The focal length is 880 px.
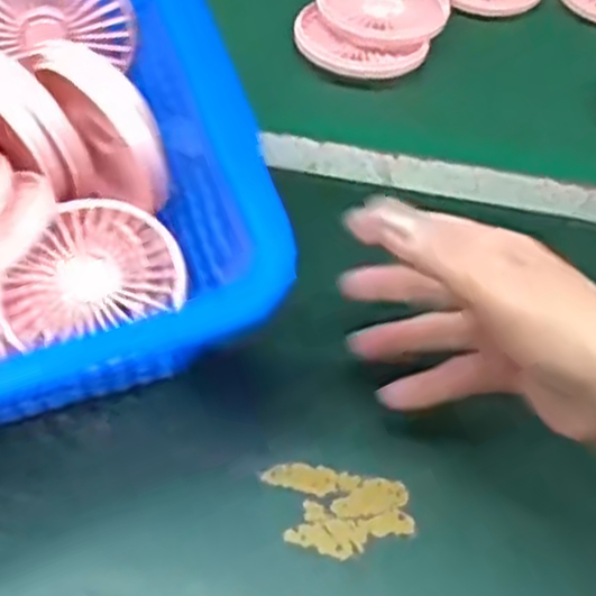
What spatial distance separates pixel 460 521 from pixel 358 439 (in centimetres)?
5.9

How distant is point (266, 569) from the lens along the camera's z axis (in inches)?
15.09

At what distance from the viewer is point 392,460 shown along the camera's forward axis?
410 millimetres

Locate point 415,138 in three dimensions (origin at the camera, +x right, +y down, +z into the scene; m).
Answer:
(0.080, -0.108, 0.595)

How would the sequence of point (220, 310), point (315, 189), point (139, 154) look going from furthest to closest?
1. point (315, 189)
2. point (139, 154)
3. point (220, 310)

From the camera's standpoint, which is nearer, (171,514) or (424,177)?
(171,514)

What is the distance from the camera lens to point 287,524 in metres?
0.40

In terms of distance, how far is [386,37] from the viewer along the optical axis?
575 millimetres

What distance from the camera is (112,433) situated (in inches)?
16.40

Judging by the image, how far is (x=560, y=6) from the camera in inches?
24.57

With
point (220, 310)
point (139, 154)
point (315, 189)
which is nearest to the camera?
point (220, 310)

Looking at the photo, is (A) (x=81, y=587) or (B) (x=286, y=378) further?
(B) (x=286, y=378)

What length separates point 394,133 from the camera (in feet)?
1.94

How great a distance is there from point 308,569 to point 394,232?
15.8 centimetres

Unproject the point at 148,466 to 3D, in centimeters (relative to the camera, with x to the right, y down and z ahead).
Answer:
(-7.0, 7.9, 41.0)

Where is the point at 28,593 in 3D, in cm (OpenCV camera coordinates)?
(-11.5, 12.6, 37.3)

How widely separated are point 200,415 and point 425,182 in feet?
0.65

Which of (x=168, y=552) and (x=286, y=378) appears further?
(x=286, y=378)

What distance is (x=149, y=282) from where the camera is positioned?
0.42 metres

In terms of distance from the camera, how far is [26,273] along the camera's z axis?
0.41 metres

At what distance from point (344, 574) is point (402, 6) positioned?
0.38 metres

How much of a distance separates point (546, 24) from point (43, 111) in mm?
380

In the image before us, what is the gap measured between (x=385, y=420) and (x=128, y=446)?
122 millimetres
